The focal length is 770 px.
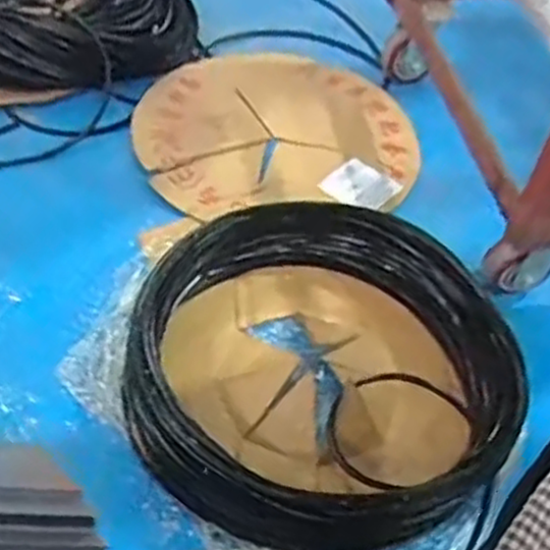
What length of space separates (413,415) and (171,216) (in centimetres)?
48.9

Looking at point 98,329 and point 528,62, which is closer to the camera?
point 98,329

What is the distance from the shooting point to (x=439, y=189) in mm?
1304

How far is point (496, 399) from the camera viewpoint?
0.898 meters

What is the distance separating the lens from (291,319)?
41.70 inches

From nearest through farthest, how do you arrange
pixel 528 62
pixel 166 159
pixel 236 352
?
pixel 236 352 → pixel 166 159 → pixel 528 62

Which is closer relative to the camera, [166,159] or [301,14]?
[166,159]

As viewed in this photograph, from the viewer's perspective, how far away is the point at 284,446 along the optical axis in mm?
936

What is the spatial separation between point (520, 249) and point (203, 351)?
43.3 centimetres

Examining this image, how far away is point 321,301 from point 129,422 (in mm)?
326

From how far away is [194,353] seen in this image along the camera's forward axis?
1.027 meters

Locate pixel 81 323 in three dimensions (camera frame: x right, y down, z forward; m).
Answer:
(-0.262, 0.067, 1.037)

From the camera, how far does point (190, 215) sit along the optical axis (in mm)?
1209

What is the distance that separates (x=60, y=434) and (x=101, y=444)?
0.053m

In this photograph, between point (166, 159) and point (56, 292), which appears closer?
point (56, 292)

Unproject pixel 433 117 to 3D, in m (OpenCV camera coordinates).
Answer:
(0.260, -0.252, 1.350)

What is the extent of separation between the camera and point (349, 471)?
87.6 centimetres

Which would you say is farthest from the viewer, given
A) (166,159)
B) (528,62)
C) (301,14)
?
(301,14)

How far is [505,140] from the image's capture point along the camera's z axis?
1.631m

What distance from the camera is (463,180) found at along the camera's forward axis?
1.288 metres

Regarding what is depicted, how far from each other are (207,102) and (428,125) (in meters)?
0.368

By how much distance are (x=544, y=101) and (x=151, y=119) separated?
72.1 cm

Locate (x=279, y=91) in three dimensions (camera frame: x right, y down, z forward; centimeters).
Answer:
(0.5, -31.3, 142.2)
